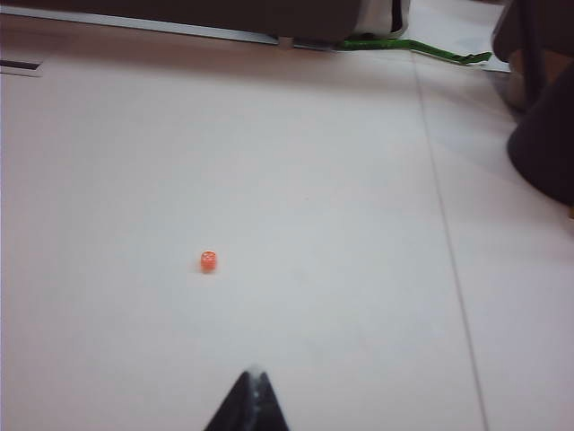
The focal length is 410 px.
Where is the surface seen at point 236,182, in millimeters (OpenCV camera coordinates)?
(-59, -33, 433)

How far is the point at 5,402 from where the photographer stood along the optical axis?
0.277m

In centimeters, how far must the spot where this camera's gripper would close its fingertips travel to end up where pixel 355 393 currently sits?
23.3

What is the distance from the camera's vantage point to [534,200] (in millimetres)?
452

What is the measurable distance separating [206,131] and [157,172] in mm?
85

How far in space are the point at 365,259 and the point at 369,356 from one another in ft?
0.299

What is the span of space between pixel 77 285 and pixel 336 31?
478 millimetres

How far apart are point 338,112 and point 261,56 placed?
0.166 m

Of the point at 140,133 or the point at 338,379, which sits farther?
the point at 140,133

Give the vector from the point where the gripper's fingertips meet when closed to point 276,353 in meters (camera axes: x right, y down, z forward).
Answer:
(-0.003, 0.070, 0.220)

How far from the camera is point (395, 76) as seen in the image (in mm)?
598

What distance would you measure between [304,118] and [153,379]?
346 mm

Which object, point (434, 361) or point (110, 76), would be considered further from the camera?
point (110, 76)

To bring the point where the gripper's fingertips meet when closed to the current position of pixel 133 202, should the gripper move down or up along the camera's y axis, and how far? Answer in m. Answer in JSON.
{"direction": "up", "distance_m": 0.049}

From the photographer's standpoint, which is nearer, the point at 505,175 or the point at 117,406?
the point at 117,406

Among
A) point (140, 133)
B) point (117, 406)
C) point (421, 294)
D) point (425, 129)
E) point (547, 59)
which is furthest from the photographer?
point (547, 59)

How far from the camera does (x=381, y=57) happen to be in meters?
0.633

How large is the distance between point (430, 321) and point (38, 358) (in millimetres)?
305

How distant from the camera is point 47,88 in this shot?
0.512 metres

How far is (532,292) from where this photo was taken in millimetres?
373

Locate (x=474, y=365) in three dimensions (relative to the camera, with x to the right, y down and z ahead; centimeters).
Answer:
(14.3, 11.9, 32.2)

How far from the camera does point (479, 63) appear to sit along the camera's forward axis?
0.644 metres

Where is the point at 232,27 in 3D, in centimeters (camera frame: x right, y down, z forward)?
(-8.7, -27.4, 60.1)

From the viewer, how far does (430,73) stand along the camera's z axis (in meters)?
0.612

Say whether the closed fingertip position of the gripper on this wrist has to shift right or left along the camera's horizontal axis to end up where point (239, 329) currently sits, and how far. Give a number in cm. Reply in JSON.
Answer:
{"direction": "left", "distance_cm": 3.4}

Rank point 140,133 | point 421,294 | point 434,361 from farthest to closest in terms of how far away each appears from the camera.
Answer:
point 140,133
point 421,294
point 434,361

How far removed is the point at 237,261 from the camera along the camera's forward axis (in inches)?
14.49
